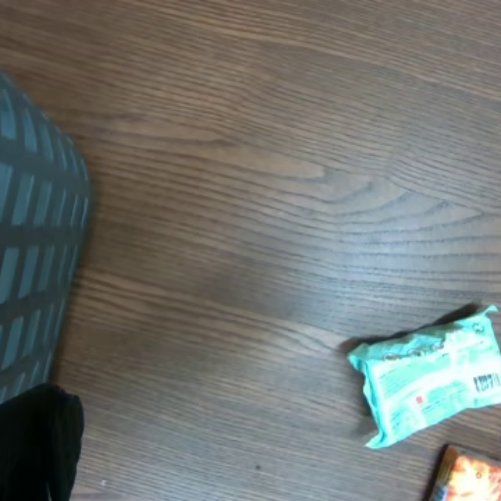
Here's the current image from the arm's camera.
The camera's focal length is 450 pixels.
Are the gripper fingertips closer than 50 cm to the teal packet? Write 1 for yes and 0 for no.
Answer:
1
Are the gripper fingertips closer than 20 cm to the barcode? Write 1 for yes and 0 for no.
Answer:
0
